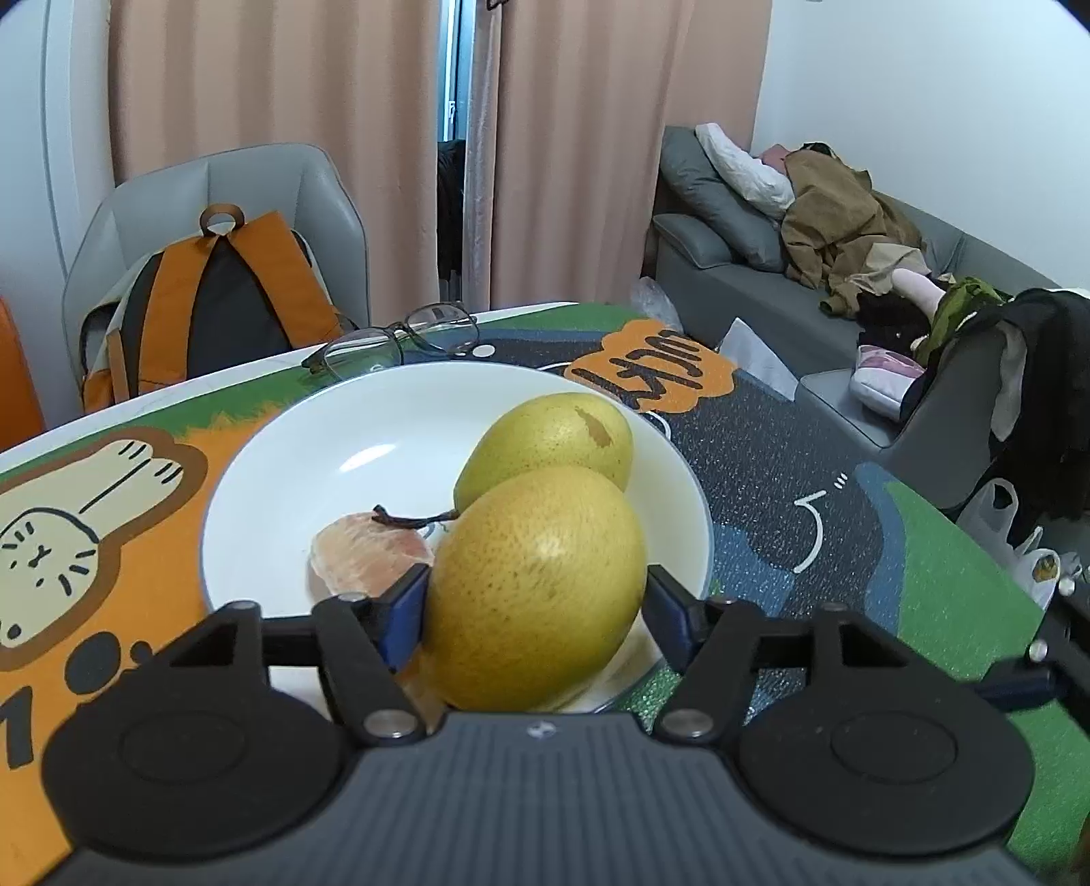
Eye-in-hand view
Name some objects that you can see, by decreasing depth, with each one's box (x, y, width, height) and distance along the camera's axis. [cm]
- white plastic bag: [629, 277, 54, 55]; 181.5 cm
- gray sofa: [653, 203, 403, 175]; 169.9 cm
- beige curtain: [666, 0, 106, 149]; 159.9 cm
- brown jacket: [781, 150, 143, 166]; 152.3 cm
- beige curtain: [490, 0, 204, 307]; 130.7 cm
- gray chair: [796, 328, 208, 180]; 68.2 cm
- orange and black backpack: [80, 204, 272, 208]; 50.4 cm
- gray chair: [63, 143, 306, 237]; 49.6 cm
- eyeglasses: [302, 303, 178, 77]; 37.2 cm
- white plate: [200, 362, 513, 350]; 25.0 cm
- green pear: [454, 393, 179, 119]; 18.7 cm
- green pear: [420, 466, 227, 245]; 11.2 cm

